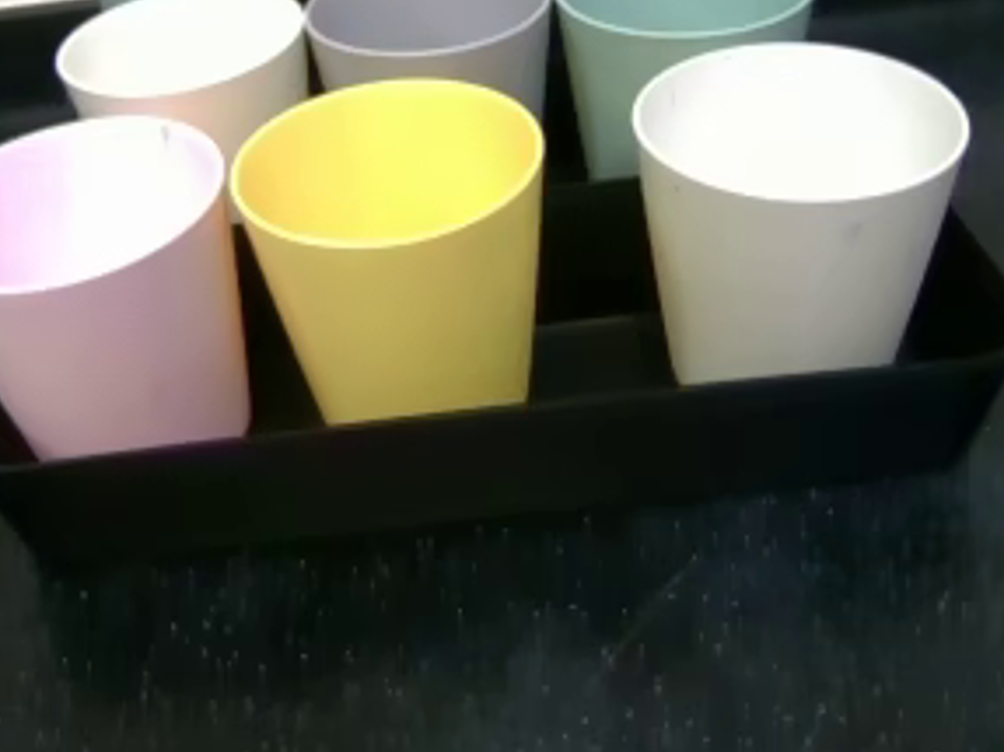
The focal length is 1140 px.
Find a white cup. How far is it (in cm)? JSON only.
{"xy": [802, 138], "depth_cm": 29.6}
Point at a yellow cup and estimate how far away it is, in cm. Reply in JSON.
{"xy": [390, 173], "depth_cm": 30.2}
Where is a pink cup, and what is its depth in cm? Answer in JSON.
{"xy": [64, 232], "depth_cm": 28.8}
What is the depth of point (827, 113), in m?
0.292
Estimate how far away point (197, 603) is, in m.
0.275
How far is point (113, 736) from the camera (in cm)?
24.7
